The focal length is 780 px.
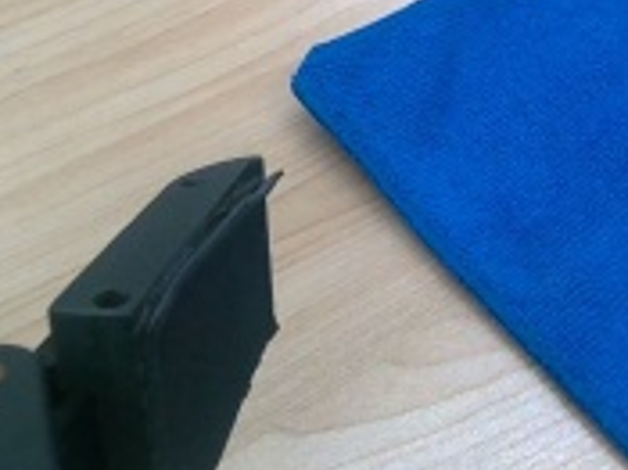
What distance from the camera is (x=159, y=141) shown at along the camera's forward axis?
0.24m

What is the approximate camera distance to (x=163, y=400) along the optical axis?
7.3 cm

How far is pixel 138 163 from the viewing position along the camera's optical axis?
236mm

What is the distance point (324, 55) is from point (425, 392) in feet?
0.34

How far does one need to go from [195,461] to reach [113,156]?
0.559 ft

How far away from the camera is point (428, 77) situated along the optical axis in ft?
0.77

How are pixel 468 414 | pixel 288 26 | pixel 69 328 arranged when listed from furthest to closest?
pixel 288 26 → pixel 468 414 → pixel 69 328

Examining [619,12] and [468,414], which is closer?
[468,414]

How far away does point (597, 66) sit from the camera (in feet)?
0.77

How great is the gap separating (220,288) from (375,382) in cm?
11.4

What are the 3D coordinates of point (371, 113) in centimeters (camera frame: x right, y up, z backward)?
(1.7, 3.6, -22.7)

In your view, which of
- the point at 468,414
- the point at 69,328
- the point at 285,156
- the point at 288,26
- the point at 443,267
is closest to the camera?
the point at 69,328

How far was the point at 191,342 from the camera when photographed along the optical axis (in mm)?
78

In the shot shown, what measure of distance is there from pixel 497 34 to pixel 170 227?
7.33 inches

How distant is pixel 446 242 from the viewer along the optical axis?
206mm

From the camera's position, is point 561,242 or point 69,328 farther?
point 561,242

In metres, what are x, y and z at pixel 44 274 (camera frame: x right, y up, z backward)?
(-0.068, -0.010, -0.219)

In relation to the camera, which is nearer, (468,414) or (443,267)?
(468,414)

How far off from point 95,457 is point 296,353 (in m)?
0.13

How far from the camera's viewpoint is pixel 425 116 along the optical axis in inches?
8.98

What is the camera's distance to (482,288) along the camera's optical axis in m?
0.20

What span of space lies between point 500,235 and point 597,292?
0.098 ft

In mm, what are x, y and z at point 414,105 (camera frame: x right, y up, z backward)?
(30, 39, -230)
